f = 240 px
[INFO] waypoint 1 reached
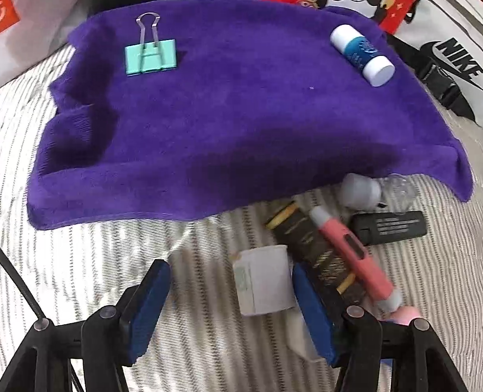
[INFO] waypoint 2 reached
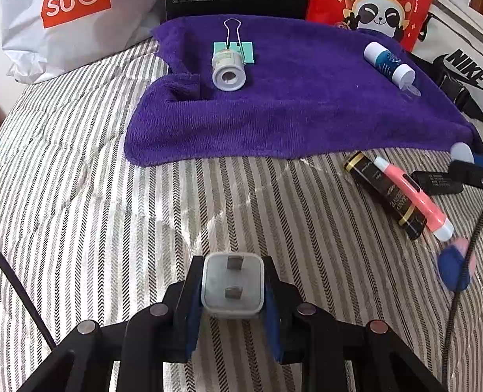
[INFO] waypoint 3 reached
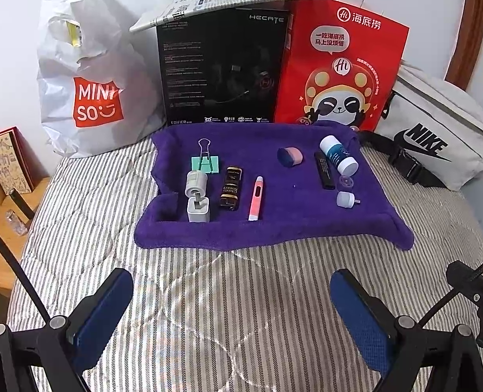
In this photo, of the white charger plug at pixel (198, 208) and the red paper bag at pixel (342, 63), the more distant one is the red paper bag.
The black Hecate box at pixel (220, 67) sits 14.3 inches from the camera.
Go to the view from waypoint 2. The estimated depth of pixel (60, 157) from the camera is 6.2 inches.
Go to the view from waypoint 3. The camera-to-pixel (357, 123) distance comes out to 17.7 inches.
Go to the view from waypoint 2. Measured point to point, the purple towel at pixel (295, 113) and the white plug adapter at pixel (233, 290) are 4.3 inches apart.
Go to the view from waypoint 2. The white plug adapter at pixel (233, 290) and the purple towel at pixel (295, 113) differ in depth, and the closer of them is the white plug adapter.
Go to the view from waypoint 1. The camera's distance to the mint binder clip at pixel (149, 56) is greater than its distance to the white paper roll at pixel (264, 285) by 2.3 inches.
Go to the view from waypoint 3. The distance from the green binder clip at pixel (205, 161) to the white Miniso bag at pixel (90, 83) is 8.7 inches.
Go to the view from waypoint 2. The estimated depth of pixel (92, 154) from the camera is 6.3 inches.
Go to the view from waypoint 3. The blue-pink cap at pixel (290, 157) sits 15.0 inches from the camera.
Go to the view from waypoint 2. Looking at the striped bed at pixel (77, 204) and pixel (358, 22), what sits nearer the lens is the striped bed at pixel (77, 204).
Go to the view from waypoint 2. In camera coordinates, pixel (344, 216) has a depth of 5.8 inches.
